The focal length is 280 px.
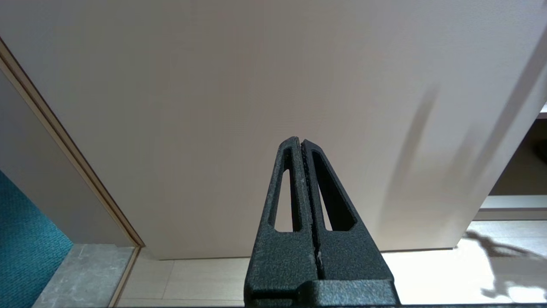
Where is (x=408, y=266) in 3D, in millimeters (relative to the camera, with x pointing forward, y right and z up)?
(822, 400, -333)

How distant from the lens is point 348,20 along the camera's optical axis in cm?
43.6

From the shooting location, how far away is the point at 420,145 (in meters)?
0.582

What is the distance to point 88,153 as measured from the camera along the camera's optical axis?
635mm

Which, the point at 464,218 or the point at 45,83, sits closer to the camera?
the point at 45,83

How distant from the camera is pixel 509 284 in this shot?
0.762 m

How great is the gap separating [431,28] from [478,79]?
0.139 meters

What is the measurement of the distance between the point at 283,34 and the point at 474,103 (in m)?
0.372

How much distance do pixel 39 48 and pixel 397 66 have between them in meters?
0.608

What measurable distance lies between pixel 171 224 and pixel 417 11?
74.6 cm

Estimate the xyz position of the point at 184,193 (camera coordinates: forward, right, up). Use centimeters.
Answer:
(70.5, -21.9, -10.0)

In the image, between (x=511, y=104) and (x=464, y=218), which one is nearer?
(x=511, y=104)

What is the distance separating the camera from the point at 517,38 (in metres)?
0.441

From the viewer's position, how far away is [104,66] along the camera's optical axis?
50.2cm

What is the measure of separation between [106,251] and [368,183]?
34.41 inches

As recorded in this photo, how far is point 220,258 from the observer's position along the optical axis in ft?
2.969

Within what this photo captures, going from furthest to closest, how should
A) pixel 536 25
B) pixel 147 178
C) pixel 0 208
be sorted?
pixel 0 208
pixel 147 178
pixel 536 25

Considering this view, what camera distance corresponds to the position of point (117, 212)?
2.613ft

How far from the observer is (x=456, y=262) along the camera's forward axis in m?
0.819

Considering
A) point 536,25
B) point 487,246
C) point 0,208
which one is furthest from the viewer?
point 0,208

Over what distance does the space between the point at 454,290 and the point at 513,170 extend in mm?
522

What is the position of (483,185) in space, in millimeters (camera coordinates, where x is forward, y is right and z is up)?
(652, 494, -74)

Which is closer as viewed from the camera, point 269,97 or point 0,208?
point 269,97
